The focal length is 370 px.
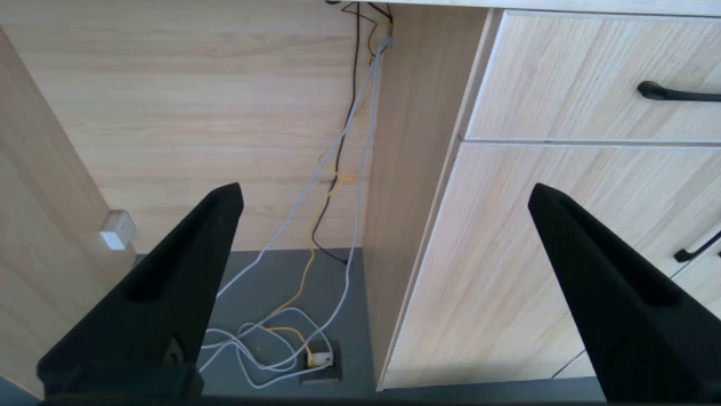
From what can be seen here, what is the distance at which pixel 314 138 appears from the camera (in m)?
1.002

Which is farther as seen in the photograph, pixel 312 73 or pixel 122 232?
pixel 122 232

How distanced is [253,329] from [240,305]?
0.093 meters

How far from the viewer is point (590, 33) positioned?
0.325 metres

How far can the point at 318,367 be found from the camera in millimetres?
1063

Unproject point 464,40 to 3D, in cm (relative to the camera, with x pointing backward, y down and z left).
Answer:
(-36.3, -15.2, -9.8)

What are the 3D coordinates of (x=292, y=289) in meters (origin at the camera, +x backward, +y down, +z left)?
(-1.208, 0.277, 0.214)

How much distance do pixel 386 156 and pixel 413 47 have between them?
0.266 m

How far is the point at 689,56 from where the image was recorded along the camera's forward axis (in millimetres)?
347

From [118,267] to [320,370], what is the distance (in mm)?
668

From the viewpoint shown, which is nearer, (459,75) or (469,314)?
(459,75)

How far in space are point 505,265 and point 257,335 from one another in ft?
2.665

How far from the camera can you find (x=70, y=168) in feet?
3.100

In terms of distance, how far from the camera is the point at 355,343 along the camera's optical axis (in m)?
1.109

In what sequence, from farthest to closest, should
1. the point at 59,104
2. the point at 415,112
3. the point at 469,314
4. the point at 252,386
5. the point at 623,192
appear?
the point at 252,386
the point at 59,104
the point at 469,314
the point at 415,112
the point at 623,192

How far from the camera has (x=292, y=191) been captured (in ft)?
3.692

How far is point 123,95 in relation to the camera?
892 millimetres

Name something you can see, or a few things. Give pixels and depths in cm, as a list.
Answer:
- plain wood panel (225, 100): 91.9 cm
- black handle (681, 91): 36.0 cm
